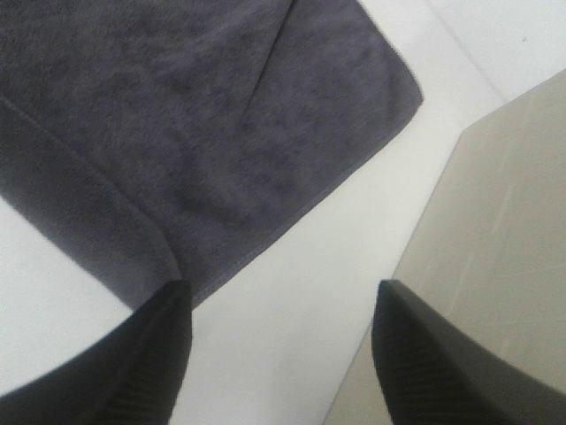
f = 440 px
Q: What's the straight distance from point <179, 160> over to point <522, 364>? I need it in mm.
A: 186mm
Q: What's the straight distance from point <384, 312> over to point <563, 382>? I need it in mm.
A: 82mm
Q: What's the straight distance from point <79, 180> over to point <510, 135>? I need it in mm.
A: 269mm
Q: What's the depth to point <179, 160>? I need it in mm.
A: 246mm
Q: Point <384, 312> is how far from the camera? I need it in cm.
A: 11.2cm
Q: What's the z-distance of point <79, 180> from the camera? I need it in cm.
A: 21.9cm
